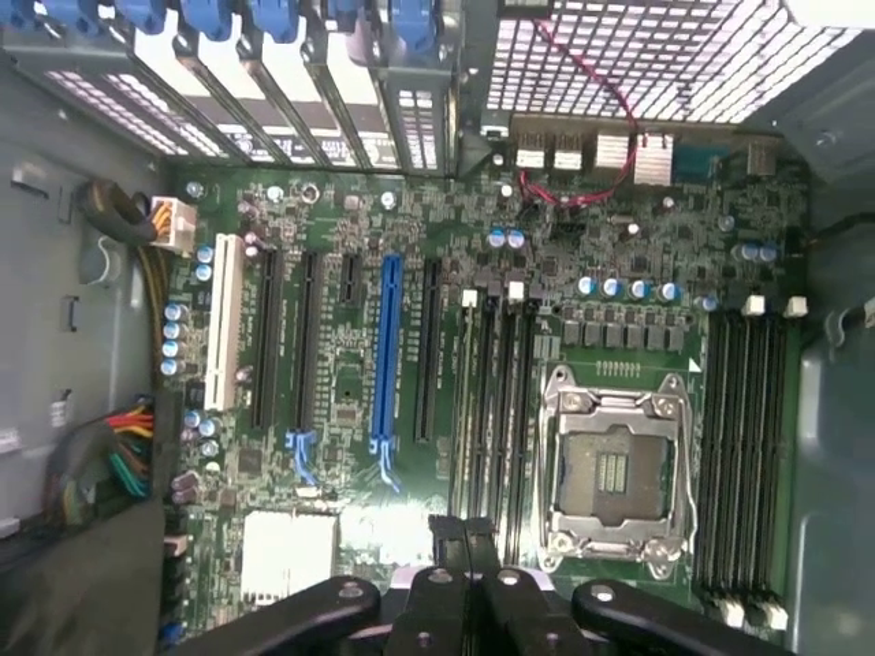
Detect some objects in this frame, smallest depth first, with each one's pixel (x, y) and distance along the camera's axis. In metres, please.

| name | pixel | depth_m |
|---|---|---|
| multicolored cable bundle | [120, 443] | 0.237 |
| white expansion slot | [229, 261] | 0.262 |
| black memory slot | [350, 282] | 0.264 |
| blue expansion slot | [383, 409] | 0.265 |
| black memory slot | [774, 422] | 0.265 |
| black memory slot | [308, 319] | 0.265 |
| black memory slot | [271, 287] | 0.267 |
| black memory slot | [486, 340] | 0.268 |
| black memory slot | [521, 414] | 0.269 |
| black memory slot | [507, 328] | 0.269 |
| black memory slot | [429, 332] | 0.270 |
| black memory slot | [464, 357] | 0.271 |
| green motherboard | [401, 342] | 0.273 |

